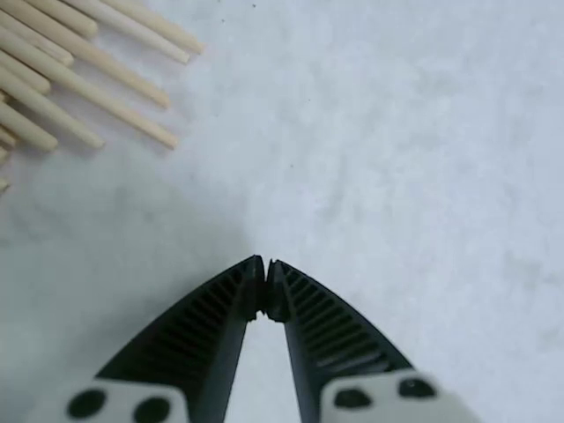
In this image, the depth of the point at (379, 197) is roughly 15 cm.
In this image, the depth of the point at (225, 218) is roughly 14 cm.
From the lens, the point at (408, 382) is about 8 cm away.
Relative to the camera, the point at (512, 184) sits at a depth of 17 cm.
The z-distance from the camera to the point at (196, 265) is 14 cm.
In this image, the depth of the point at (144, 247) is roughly 13 cm.
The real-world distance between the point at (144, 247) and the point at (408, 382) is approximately 9 cm.
